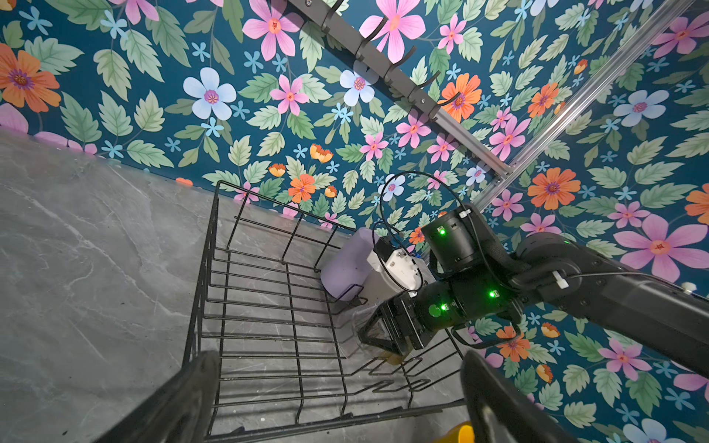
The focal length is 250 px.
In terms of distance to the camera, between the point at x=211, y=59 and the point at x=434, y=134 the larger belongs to the point at x=434, y=134.
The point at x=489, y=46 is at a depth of 55.5 centimetres.
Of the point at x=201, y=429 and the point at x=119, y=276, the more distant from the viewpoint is the point at x=119, y=276.
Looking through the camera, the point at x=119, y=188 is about 43.3 centimetres away.
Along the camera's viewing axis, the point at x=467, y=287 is 29.3 centimetres out.
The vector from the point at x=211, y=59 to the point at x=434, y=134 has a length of 53.9 centimetres.
